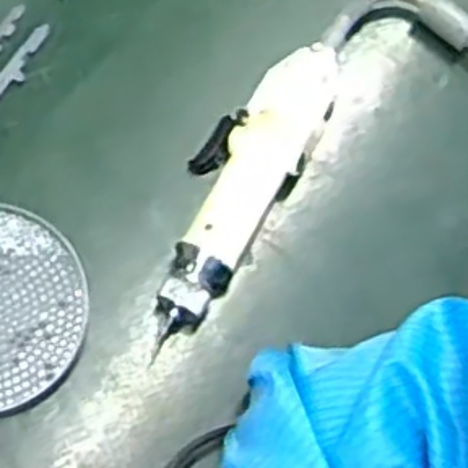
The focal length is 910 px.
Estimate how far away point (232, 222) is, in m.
0.50
